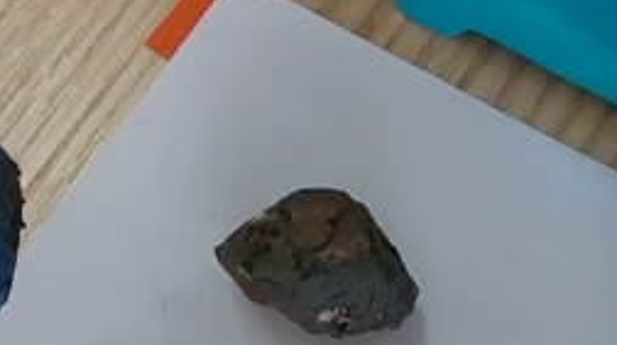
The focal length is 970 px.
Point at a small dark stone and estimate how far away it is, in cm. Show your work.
Position in the image: (312, 260)
Opposite edges: (272, 206), (363, 331)
Size in the image = sqrt((363 - 272)^2 + (331 - 206)^2) = 155 px
Actual size ≈ 2.2 cm
Depth = focal length * actual size / size in the image = 970 * 2.2 / 155 = 13.8 cm
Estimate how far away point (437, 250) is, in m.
0.15
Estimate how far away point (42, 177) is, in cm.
15.9
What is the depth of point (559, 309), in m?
0.15
